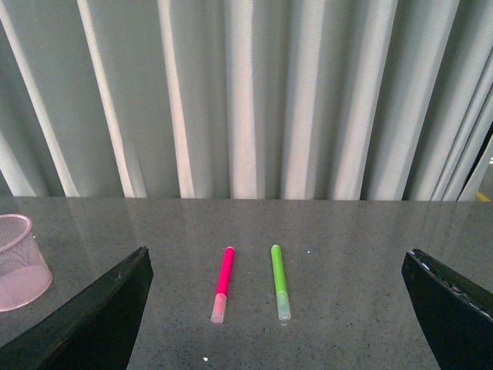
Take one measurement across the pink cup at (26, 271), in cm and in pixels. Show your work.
True size ≈ 11.8 cm
Opposite edges: (26, 216), (26, 304)
Size in the image = 304 − 216 = 88 px
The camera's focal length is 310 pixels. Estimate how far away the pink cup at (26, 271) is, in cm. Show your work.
Distance from the camera = focal length × true size / size in the image = 310 × 11.8 / 88 = 41.6 cm
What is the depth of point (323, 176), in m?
0.667
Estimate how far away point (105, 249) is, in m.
0.520
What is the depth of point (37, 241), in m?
0.539
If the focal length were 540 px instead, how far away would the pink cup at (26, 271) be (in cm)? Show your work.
Distance from the camera = focal length × true size / size in the image = 540 × 11.8 / 88 = 72.4 cm
